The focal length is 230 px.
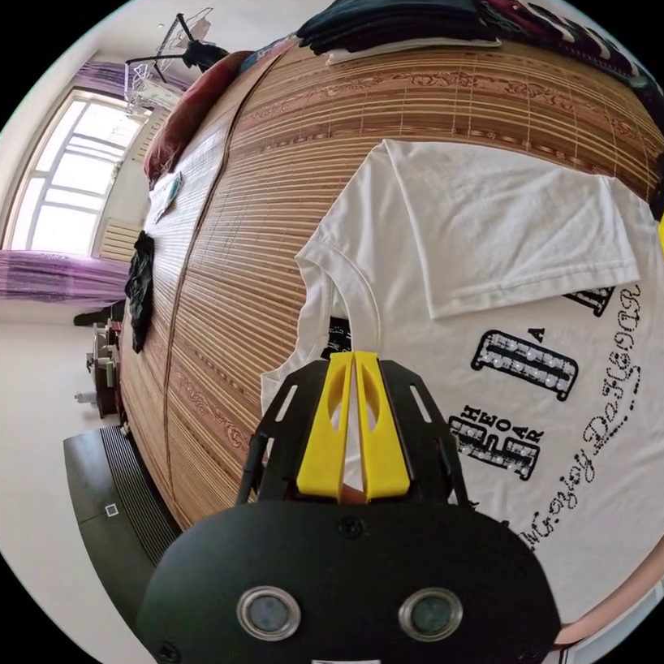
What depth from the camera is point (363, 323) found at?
26.9 cm

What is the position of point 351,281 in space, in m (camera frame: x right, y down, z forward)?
(0.024, -0.063, 0.279)

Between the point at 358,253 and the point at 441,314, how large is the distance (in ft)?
0.411

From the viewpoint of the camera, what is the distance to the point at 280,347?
0.345 m

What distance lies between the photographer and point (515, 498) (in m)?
0.156

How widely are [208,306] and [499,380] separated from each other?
20.85 inches

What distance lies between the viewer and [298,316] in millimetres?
330

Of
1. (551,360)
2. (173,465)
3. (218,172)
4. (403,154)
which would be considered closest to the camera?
(551,360)

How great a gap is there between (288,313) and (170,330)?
0.478 meters

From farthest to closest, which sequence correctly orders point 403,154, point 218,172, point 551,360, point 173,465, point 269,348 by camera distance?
1. point 173,465
2. point 218,172
3. point 269,348
4. point 403,154
5. point 551,360

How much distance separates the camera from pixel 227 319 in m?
0.421

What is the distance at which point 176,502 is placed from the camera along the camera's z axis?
26.25 inches

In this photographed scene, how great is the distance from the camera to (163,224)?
779 millimetres

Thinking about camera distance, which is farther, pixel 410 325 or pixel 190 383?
pixel 190 383

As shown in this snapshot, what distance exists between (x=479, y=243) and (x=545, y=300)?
9.1 centimetres

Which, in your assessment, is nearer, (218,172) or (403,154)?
(403,154)

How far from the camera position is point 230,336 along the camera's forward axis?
1.358 feet

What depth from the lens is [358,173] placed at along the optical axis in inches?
11.18

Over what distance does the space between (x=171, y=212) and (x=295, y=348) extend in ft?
2.844

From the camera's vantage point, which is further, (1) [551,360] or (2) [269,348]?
(2) [269,348]

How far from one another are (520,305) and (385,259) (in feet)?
0.518

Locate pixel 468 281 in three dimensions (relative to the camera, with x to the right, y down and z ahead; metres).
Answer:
(0.140, -0.055, 0.210)

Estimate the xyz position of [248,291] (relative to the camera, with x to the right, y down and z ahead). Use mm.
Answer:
(-147, -74, 391)
